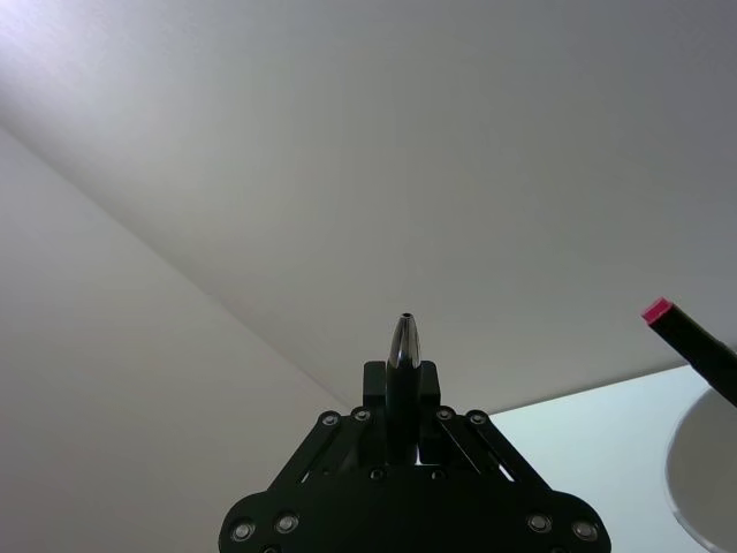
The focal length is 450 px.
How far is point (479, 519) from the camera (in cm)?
10.6
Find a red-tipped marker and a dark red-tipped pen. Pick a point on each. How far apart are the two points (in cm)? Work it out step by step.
Red-tipped marker: at (661, 305), depth: about 19.8 cm
Dark red-tipped pen: at (712, 360), depth: about 18.6 cm
Offset in the image plane: about 2.6 cm
Depth offset = 19.8 - 18.6 = 1.2 cm
Straight-line distance = sqrt(offset in the image plane^2 + depth offset^2) = sqrt(2.6^2 + 1.2^2) = 2.9 cm
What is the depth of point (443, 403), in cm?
69.1
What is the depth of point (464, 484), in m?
0.117
